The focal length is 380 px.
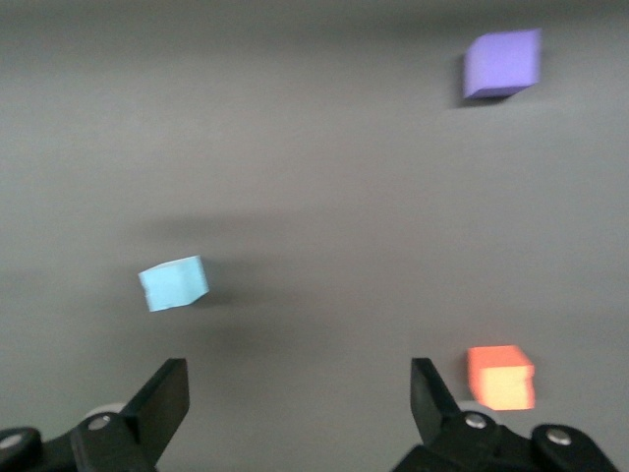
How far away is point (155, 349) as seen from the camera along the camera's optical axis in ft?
2.030

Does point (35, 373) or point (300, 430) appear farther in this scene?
point (35, 373)

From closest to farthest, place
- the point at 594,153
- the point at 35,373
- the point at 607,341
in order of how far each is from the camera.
the point at 594,153 < the point at 607,341 < the point at 35,373

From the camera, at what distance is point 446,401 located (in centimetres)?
11.8

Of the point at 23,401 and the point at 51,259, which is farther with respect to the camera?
the point at 23,401

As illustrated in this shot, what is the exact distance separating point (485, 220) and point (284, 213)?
0.282 metres

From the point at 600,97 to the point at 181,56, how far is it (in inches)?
22.27

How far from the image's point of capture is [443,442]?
98 mm

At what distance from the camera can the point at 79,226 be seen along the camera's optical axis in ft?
1.962

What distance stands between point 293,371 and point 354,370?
96mm

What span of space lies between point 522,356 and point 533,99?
344 millimetres

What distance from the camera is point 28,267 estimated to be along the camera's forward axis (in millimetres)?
620

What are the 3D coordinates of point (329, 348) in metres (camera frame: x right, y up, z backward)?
(0.019, -0.170, -0.583)

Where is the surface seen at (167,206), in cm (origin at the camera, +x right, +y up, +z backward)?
(-22.7, 4.8, -57.6)

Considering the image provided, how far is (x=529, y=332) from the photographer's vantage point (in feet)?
1.786

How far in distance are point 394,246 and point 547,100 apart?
0.903 ft

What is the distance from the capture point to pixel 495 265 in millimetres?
534

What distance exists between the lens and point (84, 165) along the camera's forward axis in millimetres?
580

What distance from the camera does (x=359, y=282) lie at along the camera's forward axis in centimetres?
56.1

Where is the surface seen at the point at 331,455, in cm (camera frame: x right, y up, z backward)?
(2.4, -35.5, -61.5)

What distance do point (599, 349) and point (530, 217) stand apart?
0.217 m

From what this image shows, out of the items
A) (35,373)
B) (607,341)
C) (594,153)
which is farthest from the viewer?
(35,373)
